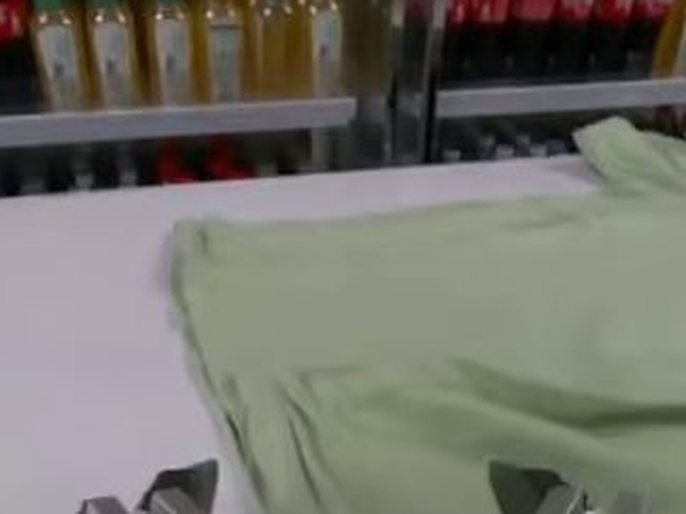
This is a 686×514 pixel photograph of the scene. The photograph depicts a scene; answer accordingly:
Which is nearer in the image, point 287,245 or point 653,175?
point 287,245

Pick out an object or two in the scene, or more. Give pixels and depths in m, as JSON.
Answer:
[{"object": "shirt", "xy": [631, 311], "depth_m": 0.410}]

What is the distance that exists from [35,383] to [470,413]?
0.204 m

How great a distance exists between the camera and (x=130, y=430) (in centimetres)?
29.8

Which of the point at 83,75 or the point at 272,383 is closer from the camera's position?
the point at 272,383

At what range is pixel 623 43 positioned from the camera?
1.174m

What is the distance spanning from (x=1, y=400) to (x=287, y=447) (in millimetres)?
135

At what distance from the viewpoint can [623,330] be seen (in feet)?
1.282

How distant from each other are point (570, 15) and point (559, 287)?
815 millimetres

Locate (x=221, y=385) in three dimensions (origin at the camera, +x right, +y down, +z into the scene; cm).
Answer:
(-5.8, 6.1, 32.7)

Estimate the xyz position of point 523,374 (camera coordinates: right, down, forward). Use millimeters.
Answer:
(88, 58, 344)

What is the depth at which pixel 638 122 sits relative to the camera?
4.747 feet

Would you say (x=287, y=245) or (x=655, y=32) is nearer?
(x=287, y=245)

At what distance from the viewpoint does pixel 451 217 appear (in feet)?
1.653

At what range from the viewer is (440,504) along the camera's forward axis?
10.64 inches

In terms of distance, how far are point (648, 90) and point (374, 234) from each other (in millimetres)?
890

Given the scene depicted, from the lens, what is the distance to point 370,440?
0.984 ft

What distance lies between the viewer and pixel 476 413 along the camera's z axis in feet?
1.039
